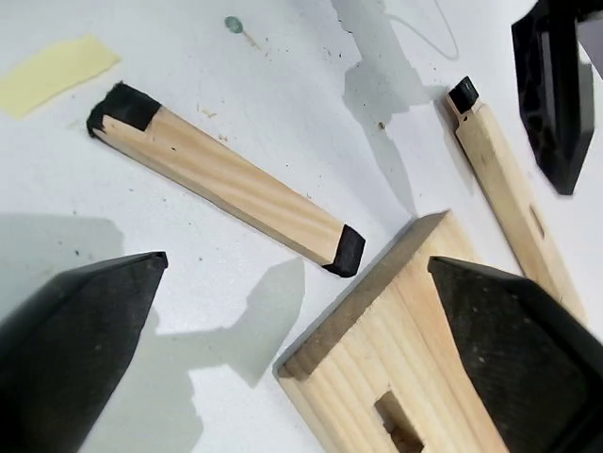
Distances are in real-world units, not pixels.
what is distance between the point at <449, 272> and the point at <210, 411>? 105 mm
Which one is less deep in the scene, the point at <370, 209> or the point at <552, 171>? The point at <552, 171>
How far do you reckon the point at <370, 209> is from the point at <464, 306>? 107 mm
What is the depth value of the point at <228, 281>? 128 mm
